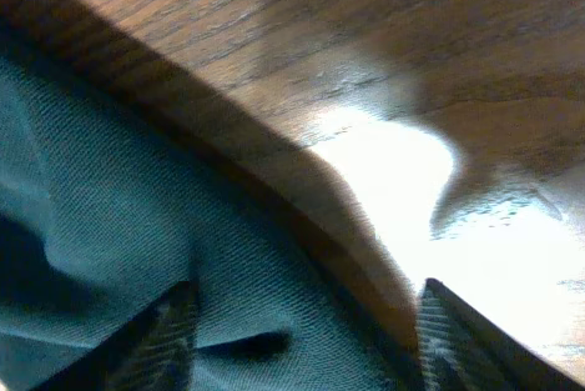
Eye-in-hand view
Give the two-axis move, ignoring depth, that centers the gripper on the fabric @ (71, 215). Answer in mm. Use signs: + is right and up. Answer: (-61, +15)
How far past the fingertips, in the pointing direction, is the fabric @ (71, 215) (mm)? Answer: 19
